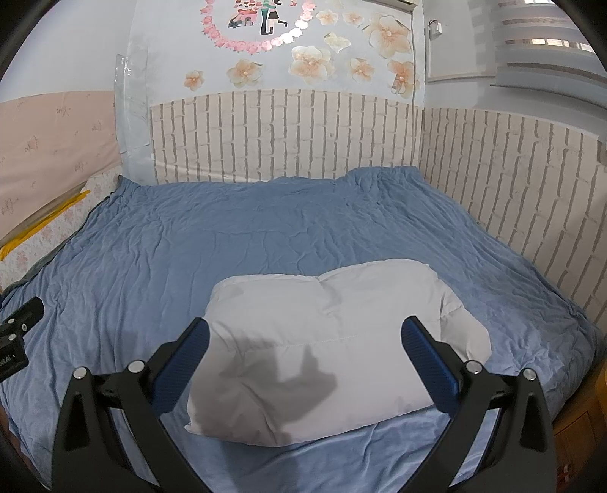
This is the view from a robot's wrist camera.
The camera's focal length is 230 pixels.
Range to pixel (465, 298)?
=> In camera coordinates, pixel (465, 298) has a depth of 53.3 centimeters.
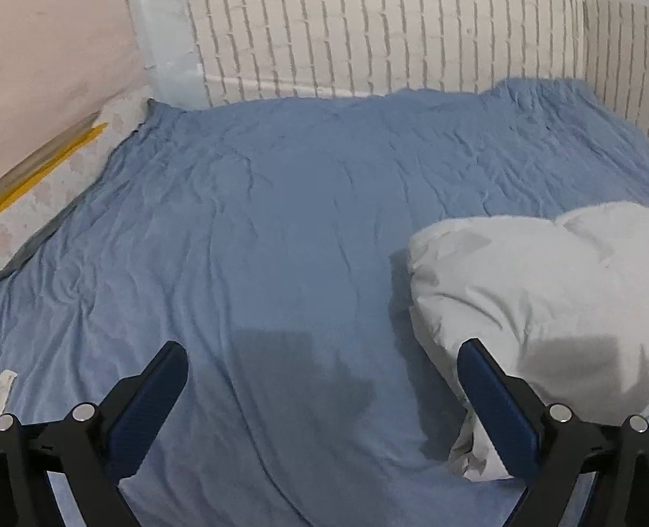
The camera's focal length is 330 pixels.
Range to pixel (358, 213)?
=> In camera coordinates, pixel (358, 213) has a depth of 62.4 centimeters.
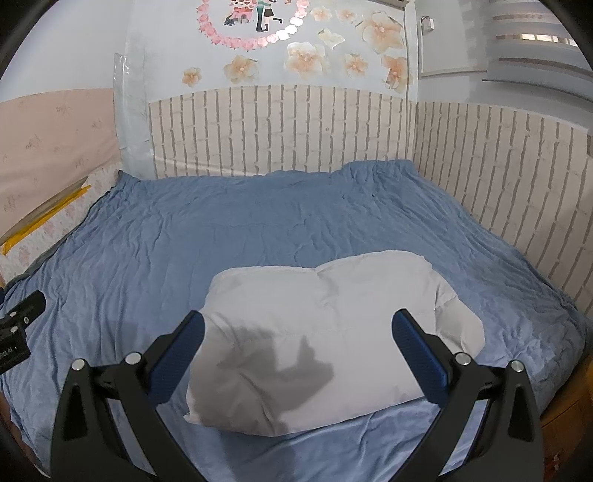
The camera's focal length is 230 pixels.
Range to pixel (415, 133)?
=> In camera coordinates, pixel (415, 133) has a depth of 126.6 centimeters.
